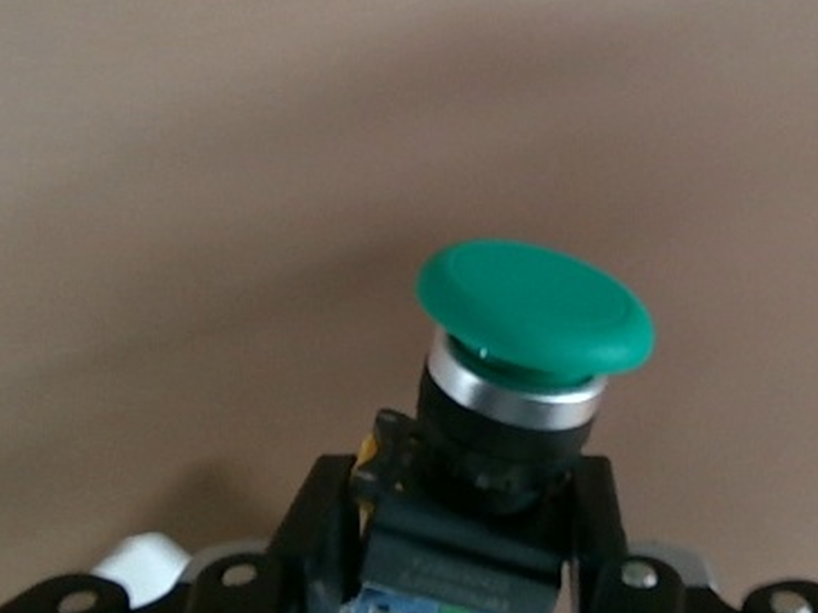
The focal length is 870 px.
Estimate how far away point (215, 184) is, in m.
0.352
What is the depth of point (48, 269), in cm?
36.2
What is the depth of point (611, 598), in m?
0.112
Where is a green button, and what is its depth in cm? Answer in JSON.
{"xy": [541, 323], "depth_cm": 13.3}
